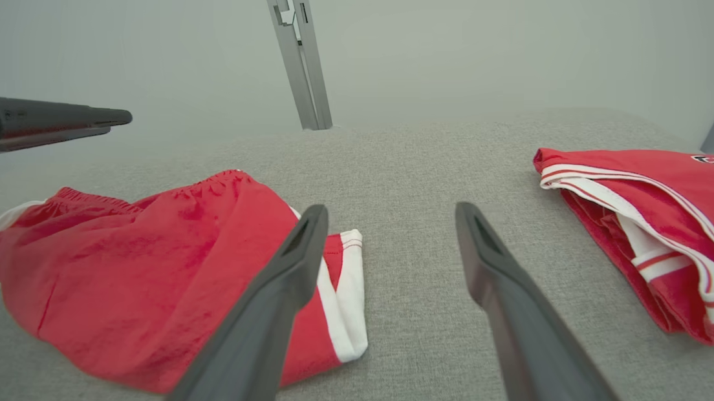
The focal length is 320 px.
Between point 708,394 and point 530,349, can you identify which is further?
point 708,394

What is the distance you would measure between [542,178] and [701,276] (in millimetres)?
131

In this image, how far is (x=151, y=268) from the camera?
21.7 cm

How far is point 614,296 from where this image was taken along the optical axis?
0.196m

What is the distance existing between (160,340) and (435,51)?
65.8 centimetres

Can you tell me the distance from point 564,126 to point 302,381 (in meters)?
0.400

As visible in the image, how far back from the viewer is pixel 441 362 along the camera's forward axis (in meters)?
0.184

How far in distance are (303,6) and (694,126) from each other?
95.1 centimetres

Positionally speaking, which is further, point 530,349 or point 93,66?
point 93,66

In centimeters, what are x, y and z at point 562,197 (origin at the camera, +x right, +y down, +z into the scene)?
(18.1, -0.2, 26.9)

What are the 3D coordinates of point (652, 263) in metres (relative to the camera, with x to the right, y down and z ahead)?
(0.182, 0.040, 0.182)

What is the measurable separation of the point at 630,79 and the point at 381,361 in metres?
0.825

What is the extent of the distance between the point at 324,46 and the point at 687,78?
0.805 meters

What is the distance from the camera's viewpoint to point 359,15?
0.610m

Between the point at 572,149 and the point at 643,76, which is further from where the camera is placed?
the point at 643,76

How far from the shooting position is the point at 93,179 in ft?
1.363

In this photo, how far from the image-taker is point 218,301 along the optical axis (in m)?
0.198

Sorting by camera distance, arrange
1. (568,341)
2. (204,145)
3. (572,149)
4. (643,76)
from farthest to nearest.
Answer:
1. (643,76)
2. (204,145)
3. (572,149)
4. (568,341)

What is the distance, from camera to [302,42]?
25.63 inches

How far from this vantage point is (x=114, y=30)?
2.159 ft

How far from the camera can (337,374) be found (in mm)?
188

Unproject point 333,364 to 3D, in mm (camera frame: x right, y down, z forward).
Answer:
(-13, 90, 179)

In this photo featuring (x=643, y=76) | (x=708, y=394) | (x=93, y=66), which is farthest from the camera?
(x=93, y=66)
